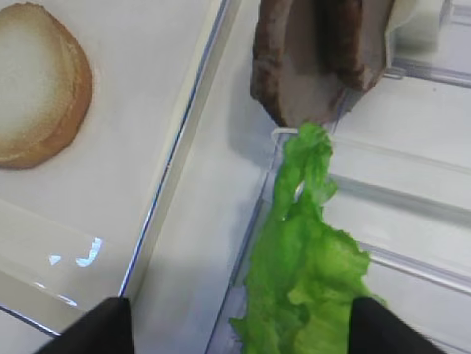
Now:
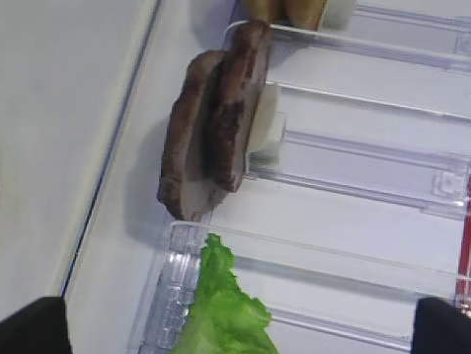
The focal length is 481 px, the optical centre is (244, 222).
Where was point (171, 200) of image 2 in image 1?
[267, 95]
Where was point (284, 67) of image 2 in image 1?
out of view
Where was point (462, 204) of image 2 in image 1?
out of view
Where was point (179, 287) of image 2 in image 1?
hidden
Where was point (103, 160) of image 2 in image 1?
[207, 56]
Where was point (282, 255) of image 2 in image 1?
[429, 185]
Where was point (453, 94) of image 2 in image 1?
out of view
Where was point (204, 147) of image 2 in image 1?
[320, 18]
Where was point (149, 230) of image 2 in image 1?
[255, 144]
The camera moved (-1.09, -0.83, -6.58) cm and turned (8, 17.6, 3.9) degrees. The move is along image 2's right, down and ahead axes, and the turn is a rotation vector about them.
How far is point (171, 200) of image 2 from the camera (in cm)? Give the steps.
Match in image 1: (267, 95)
Lens distortion: small
Without the rotation = (267, 95) rotated by (-8, -17.6, -3.9) degrees = (111, 166)
Disparity in x = 111 − 171 = -60 px
Pixels from centre = 111 − 244 = -133 px
Depth = (focal length × move right − pixels from centre × move ahead) / disparity = (481 × (-1.09) − (-133) × (-6.58)) / (-60) = (-524.29 − 875.14) / (-60) = -1399.43 / (-60) = 23.3 cm
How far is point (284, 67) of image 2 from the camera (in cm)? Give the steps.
Match in image 1: out of view, so can't triangulate
Depth ≈ 32.6 cm
